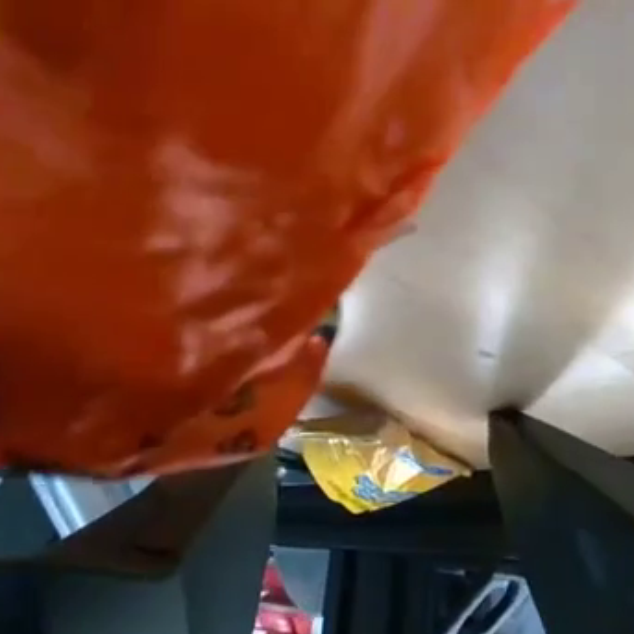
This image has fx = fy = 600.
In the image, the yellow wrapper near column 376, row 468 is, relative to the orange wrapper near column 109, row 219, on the right.
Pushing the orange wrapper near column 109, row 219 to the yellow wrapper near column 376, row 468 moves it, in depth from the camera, farther
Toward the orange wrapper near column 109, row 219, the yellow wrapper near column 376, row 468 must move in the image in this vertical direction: up.
